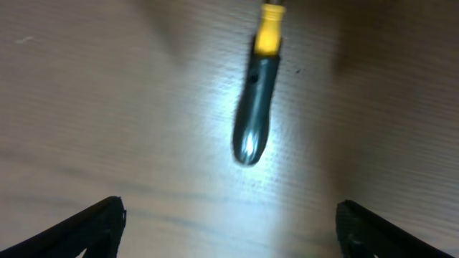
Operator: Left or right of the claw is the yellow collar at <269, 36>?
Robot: right
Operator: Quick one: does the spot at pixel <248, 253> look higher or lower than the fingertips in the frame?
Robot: lower
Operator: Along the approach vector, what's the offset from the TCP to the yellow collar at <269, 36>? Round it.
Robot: roughly 6 centimetres
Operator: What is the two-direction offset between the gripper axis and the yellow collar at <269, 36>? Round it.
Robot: right 2 centimetres, up 6 centimetres
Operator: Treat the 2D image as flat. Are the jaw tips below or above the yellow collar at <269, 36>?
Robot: below
